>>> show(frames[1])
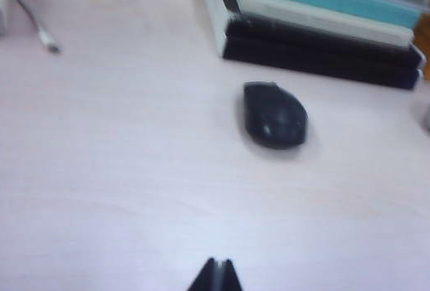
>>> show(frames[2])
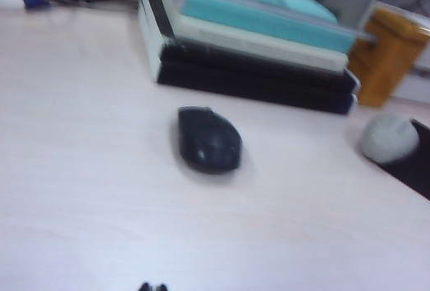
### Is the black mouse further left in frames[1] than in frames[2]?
no

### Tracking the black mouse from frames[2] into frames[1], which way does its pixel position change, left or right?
right

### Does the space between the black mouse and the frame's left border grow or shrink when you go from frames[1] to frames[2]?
shrink

